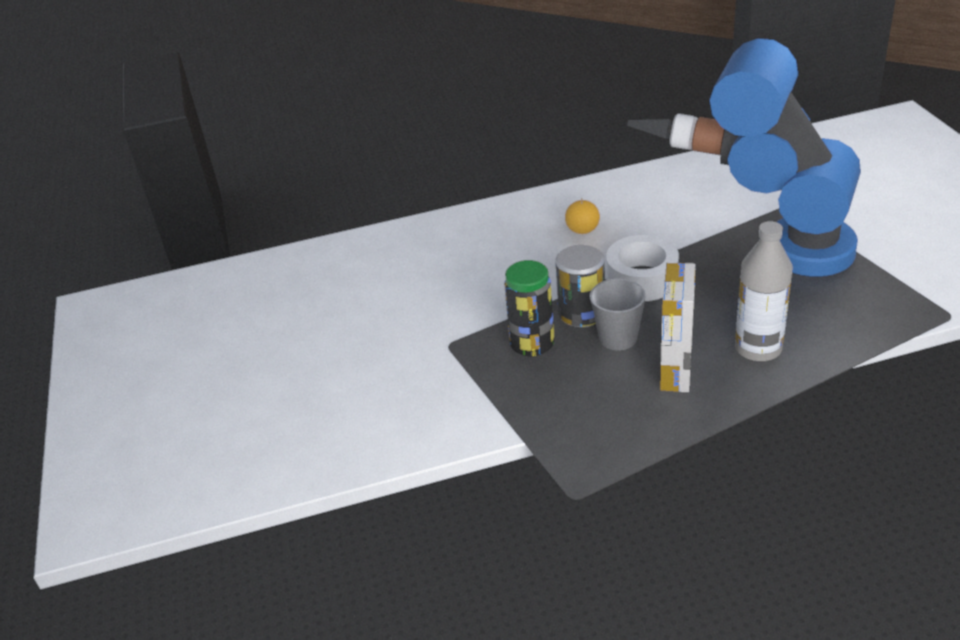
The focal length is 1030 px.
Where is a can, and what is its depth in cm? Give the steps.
Position in the image: (578, 283)
Edges: (580, 245), (580, 326)
Apparent span = 326 - 245 = 81 px
Physical span ~ 12.5 cm
Distance from the camera = focal length * physical span / apparent span = 1030 * 12.5 / 81 = 159.0 cm
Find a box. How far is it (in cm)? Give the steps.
Position in the image: (677, 326)
Edges: (673, 390), (680, 263)
Apparent span = sqrt((680 - 673)**2 + (390 - 263)**2) = 127 px
Physical span ~ 18.2 cm
Distance from the camera = focal length * physical span / apparent span = 1030 * 18.2 / 127 = 147.6 cm
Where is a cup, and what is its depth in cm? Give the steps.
Position in the image: (618, 323)
Edges: (618, 279), (618, 349)
Apparent span = 349 - 279 = 70 px
Physical span ~ 10.6 cm
Distance from the camera = focal length * physical span / apparent span = 1030 * 10.6 / 70 = 156.0 cm
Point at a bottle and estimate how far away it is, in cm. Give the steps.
Position in the image: (763, 296)
Edges: (740, 288), (788, 294)
Apparent span = sqrt((788 - 740)**2 + (294 - 288)**2) = 48 px
Physical span ~ 6.6 cm
Distance from the camera = focal length * physical span / apparent span = 1030 * 6.6 / 48 = 141.6 cm
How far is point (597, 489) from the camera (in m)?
1.33
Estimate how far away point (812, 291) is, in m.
1.60
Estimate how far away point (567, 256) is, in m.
1.55
